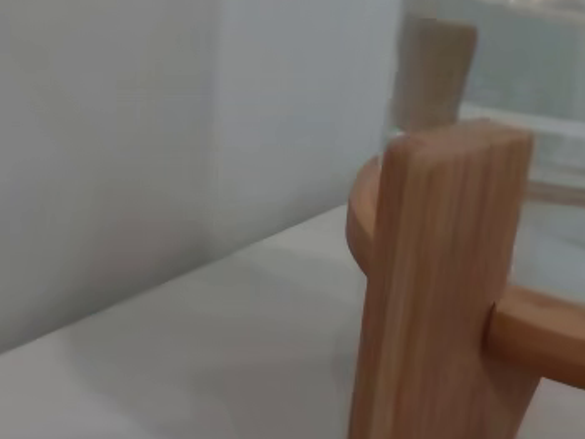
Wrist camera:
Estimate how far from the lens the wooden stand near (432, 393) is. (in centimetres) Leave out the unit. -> 23.6
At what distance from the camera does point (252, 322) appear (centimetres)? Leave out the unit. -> 43.0
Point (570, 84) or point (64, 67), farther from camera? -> point (64, 67)
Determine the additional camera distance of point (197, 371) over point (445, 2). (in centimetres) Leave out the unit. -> 13.7
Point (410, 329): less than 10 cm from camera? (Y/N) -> N
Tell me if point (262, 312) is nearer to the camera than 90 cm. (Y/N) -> Y
